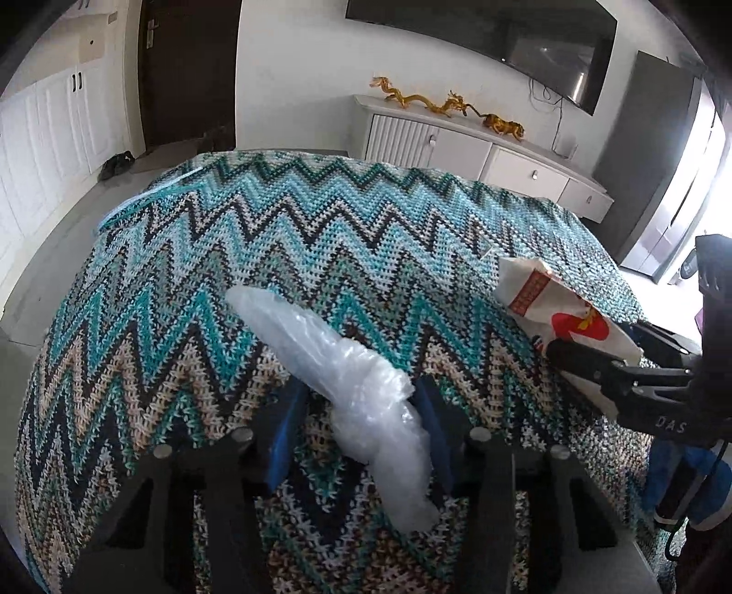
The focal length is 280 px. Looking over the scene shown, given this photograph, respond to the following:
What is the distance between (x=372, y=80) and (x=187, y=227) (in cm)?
122.7

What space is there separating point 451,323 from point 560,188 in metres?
1.696

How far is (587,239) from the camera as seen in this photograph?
0.302 metres

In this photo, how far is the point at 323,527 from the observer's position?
8.4 centimetres

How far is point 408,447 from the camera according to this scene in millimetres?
87

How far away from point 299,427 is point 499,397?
103 millimetres

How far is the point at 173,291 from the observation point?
0.458 ft

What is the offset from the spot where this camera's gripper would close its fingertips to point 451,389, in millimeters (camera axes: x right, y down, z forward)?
(45, 7, 3)

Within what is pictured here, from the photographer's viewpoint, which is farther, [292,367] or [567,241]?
[567,241]

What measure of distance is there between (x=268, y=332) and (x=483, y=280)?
15.5 centimetres

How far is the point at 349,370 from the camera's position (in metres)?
0.100

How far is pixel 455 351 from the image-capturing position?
0.149 metres

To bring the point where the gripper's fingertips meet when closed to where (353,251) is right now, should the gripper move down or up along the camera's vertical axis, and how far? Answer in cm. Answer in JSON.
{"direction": "up", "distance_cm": 7.2}

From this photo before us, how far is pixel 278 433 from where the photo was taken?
0.075m

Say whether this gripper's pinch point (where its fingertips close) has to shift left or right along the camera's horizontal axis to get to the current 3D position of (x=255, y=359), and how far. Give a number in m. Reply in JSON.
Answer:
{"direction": "left", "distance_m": 0.051}

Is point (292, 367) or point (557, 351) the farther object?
point (557, 351)

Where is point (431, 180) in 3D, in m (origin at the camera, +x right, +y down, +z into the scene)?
(0.076, -0.141, 0.280)

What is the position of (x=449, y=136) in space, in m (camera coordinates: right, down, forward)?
(0.382, -0.749, 1.021)

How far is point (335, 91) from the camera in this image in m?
1.032

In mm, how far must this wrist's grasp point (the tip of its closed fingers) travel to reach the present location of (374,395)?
35

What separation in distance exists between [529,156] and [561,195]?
39.7 cm

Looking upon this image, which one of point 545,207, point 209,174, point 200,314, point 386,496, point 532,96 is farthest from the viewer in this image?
point 532,96

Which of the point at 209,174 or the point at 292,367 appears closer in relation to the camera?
the point at 292,367

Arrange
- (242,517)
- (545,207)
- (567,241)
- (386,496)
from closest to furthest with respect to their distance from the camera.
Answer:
(242,517)
(386,496)
(567,241)
(545,207)

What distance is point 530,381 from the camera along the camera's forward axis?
5.61 inches

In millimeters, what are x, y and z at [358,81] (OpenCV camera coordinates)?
(-17, -1059, 998)

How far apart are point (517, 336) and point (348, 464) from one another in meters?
0.131
